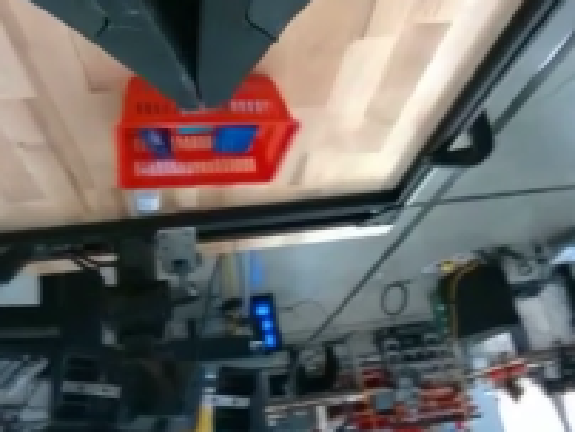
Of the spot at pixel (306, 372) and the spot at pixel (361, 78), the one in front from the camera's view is the spot at pixel (361, 78).
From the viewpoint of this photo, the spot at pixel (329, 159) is 65 cm away.
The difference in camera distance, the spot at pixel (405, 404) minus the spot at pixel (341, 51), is 467 cm.
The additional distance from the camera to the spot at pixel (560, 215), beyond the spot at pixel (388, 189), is 290 cm.
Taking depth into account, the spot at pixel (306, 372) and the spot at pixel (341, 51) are 529 cm apart.
